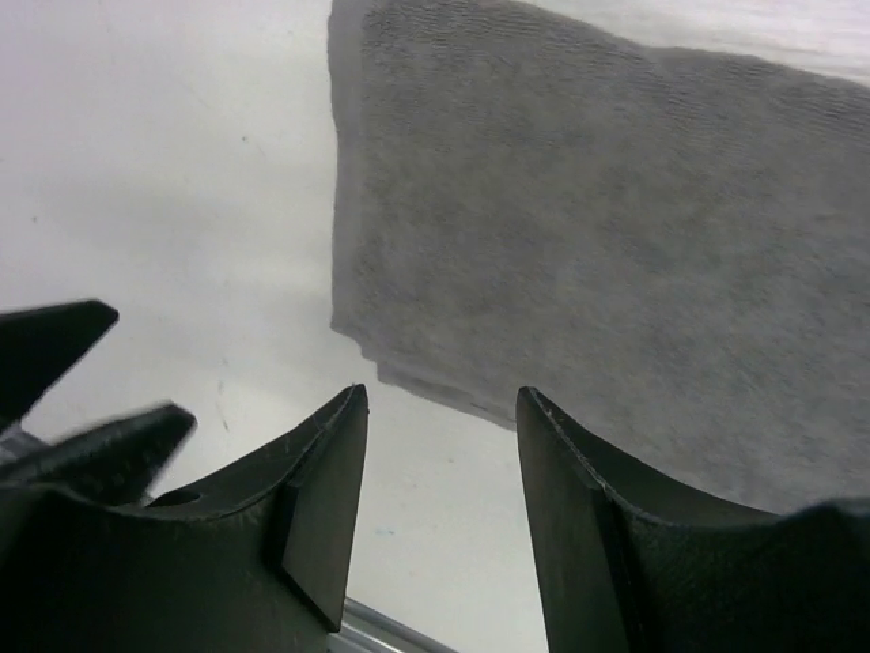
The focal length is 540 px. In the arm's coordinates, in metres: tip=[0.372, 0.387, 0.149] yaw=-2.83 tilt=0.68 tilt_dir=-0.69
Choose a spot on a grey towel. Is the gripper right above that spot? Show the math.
Grey towel: at (590, 216)
Where the gripper would land: (548, 295)
Offset right in the picture ≈ 0.018 m
Offset up in the picture ≈ 0.039 m
Picture right, in the arm's axes = (cos(yaw), sin(yaw)) = (cos(-2.83), sin(-2.83)) = (-0.952, -0.307)
Picture up, in the arm's axes = (-sin(yaw), cos(yaw)) = (0.307, -0.952)
Move = offset right × picture right + offset up × picture up = 0.018 × (-0.952, -0.307) + 0.039 × (0.307, -0.952) = (-0.005, -0.043) m
New position = tip + move = (0.372, 0.387) + (-0.005, -0.043) = (0.367, 0.344) m
Length of the move = √((-0.005)² + (-0.043)²) = 0.043 m
Lined up (within 0.02 m)? 0.043 ≥ 0.02, so no
